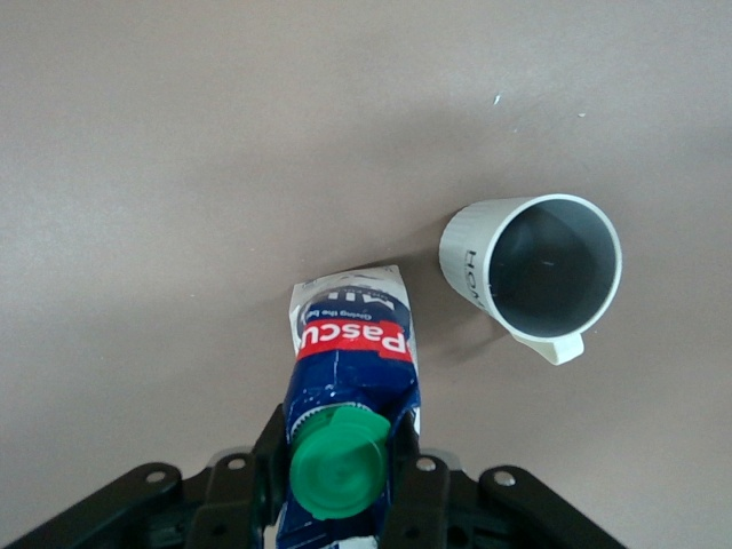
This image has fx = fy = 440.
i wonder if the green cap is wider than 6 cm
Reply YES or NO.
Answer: NO
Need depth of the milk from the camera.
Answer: 16.4 cm
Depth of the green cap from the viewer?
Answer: 12.6 cm
